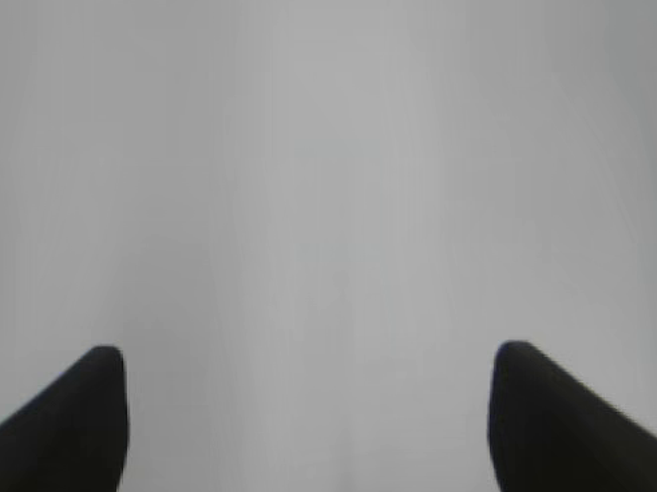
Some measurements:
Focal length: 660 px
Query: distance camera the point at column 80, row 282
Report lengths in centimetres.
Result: About 34.9 cm.
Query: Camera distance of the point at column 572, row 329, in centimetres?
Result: About 36.3 cm.
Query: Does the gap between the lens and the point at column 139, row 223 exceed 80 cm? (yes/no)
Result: No.
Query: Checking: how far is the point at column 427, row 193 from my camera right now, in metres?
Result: About 0.379 m.
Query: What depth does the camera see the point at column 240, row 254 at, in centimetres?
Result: About 36.0 cm.
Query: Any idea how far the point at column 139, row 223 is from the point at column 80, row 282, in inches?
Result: About 1.7 in.
